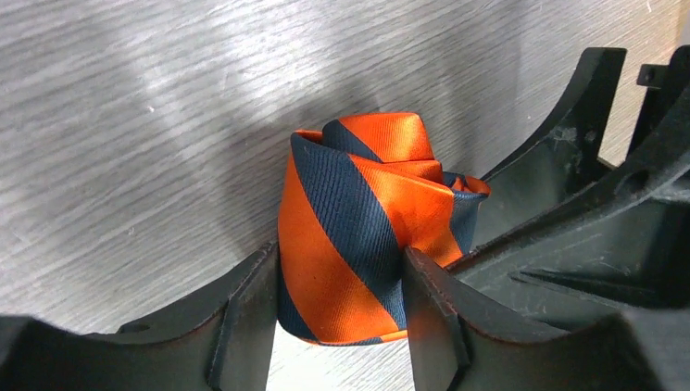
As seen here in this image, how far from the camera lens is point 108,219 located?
5.18 inches

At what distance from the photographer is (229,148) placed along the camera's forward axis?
145 mm

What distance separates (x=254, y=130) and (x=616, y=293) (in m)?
0.136

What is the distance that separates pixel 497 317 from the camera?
79 millimetres

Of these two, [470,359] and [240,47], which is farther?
[240,47]

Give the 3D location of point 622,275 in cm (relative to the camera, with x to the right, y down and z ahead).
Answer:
(9.1, 2.6, 12.8)

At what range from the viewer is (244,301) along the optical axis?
0.305ft

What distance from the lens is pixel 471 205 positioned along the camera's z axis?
14.0 centimetres

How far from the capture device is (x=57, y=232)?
0.410ft

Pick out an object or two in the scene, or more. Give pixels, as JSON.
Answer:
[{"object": "tie", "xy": [361, 202]}]

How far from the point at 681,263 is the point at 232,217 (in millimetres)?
150

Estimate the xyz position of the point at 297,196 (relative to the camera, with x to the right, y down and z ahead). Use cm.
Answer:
(-1.5, 0.0, 12.6)

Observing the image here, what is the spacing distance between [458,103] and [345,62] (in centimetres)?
6.8

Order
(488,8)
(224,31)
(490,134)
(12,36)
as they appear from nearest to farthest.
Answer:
(12,36)
(224,31)
(488,8)
(490,134)

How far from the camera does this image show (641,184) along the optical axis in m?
0.113

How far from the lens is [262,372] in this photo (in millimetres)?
113

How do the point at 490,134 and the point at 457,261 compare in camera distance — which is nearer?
the point at 457,261

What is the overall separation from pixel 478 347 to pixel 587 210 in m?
0.082
